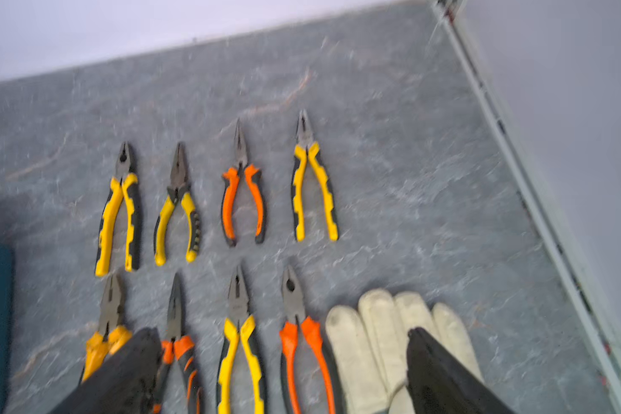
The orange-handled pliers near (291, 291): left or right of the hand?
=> Right.
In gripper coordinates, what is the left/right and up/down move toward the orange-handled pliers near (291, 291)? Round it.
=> Right by 1 cm, down by 16 cm.
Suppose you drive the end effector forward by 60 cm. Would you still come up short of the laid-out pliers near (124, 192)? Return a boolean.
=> False
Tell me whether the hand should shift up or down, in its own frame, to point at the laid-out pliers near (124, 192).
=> Down.
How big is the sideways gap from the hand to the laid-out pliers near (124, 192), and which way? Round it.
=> Left by 21 cm.
